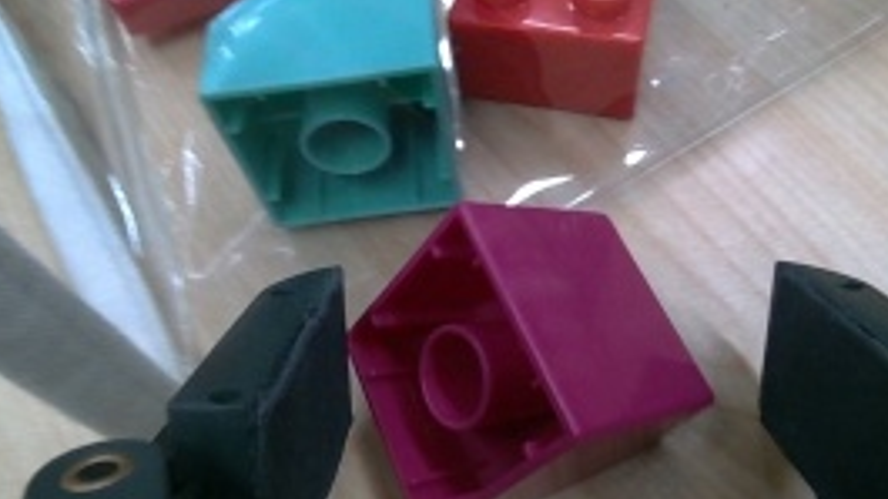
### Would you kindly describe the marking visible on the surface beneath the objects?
The pale surface has a streaky, wood-like grain.

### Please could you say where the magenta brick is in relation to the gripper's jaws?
The magenta brick is between the two dark gripper jaws.

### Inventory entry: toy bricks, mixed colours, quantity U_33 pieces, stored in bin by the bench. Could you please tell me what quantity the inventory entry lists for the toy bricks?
U_33 pieces

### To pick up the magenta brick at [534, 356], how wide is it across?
The magenta brick at [534, 356] measures 0.039 meters across.

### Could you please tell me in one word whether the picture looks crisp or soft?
Soft

